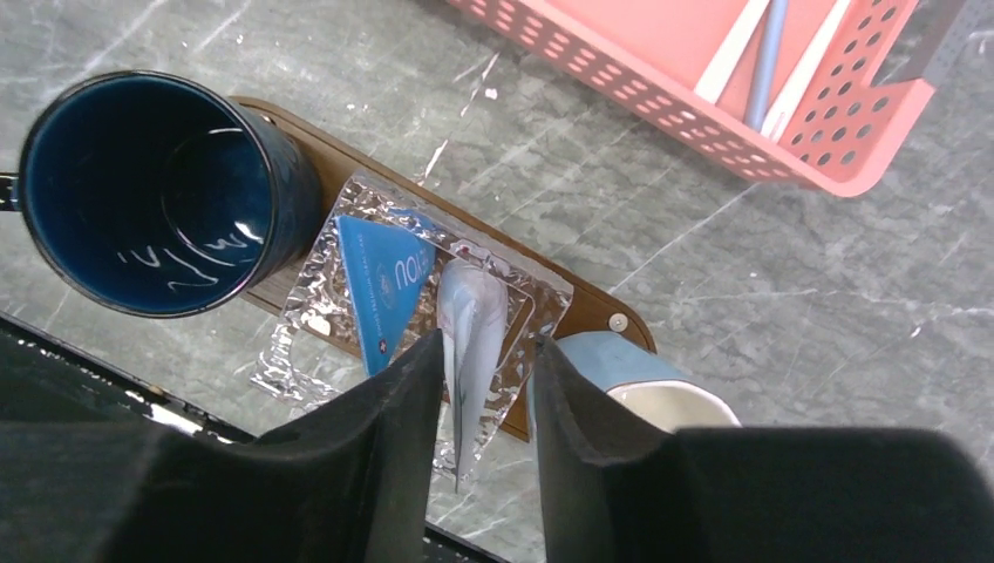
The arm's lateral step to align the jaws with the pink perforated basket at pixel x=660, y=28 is 9.6 cm to the right.
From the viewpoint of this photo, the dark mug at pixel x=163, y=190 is 25.1 cm away.
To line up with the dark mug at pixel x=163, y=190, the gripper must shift left.
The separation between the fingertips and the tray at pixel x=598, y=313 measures 15.8 cm.
